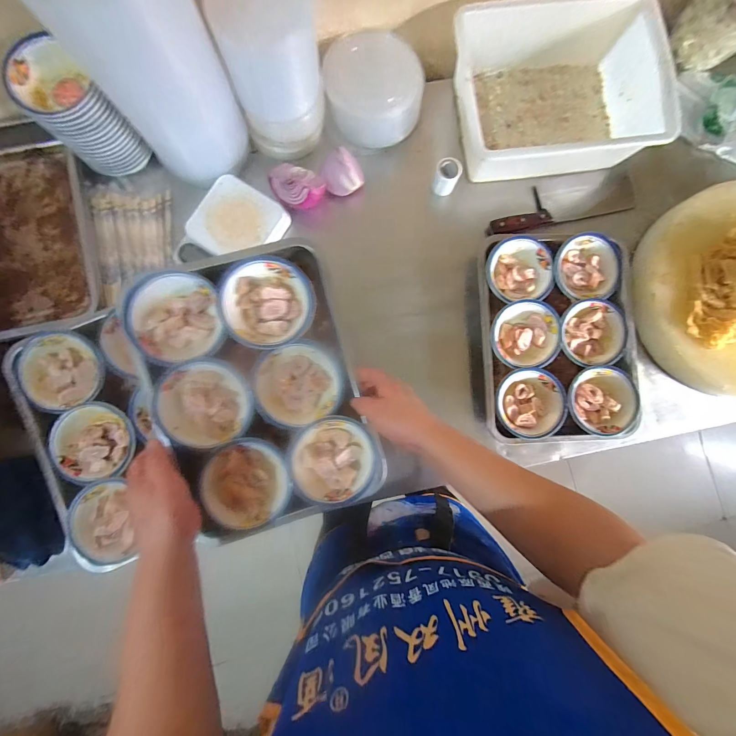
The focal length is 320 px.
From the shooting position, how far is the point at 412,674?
0.250 m

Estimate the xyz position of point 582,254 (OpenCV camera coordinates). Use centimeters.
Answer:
(41.1, -21.8, 62.5)

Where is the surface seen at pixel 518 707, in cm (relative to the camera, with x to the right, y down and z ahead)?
(10.1, 22.9, 21.9)

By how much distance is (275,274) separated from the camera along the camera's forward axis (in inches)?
18.77

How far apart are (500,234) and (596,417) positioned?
0.386 meters

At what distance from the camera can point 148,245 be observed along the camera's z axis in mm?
605

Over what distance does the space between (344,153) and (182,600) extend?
2.281 ft

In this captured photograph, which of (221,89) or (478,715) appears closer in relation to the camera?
(478,715)

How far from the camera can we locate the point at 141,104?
0.487 m

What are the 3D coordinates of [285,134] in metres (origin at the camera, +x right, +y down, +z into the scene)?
(-0.148, -0.421, 0.585)

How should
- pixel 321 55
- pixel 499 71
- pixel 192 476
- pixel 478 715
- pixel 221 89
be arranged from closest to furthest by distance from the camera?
pixel 478 715 → pixel 192 476 → pixel 221 89 → pixel 321 55 → pixel 499 71

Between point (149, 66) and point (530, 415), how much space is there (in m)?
0.788

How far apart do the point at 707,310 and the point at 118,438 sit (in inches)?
40.67

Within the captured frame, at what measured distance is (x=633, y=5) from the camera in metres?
0.576

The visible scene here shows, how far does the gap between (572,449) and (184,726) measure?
26.19 inches

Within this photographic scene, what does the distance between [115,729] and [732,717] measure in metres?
0.459

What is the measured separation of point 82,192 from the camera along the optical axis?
0.579 meters

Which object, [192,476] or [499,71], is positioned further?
[499,71]

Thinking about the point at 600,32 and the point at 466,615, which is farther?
the point at 600,32

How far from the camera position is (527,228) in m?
0.631

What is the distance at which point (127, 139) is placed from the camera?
54.7cm

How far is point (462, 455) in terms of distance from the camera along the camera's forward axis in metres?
0.374

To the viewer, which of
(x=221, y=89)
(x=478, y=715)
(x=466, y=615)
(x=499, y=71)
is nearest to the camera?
(x=478, y=715)
